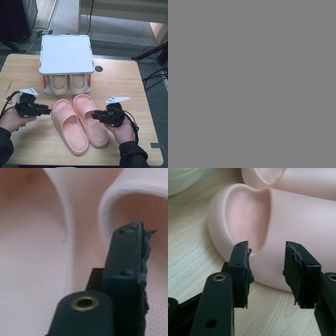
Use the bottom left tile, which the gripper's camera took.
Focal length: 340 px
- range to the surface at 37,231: 0.221 metres
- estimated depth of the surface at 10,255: 0.220 metres
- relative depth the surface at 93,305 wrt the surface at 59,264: -0.135 metres
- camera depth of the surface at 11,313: 0.203 metres
